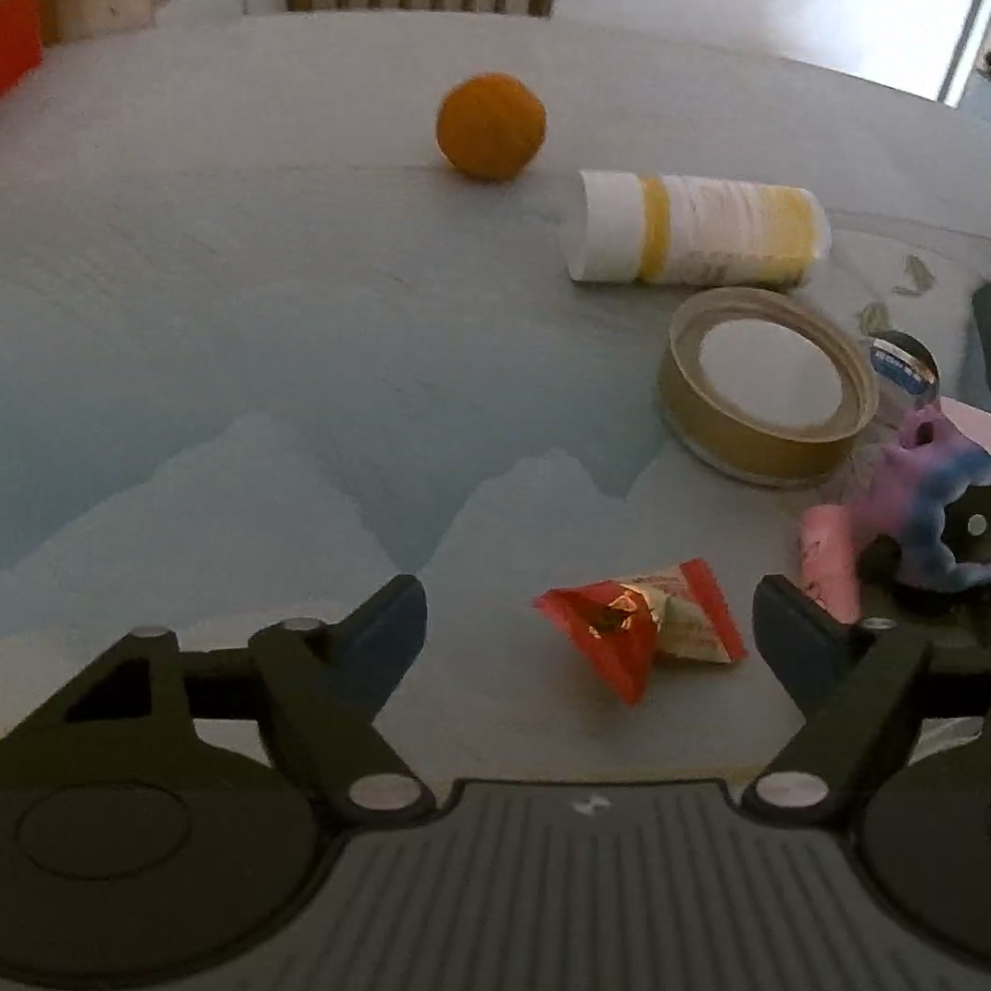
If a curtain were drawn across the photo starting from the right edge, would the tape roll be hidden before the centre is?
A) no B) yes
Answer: B
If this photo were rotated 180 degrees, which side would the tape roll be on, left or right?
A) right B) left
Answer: B
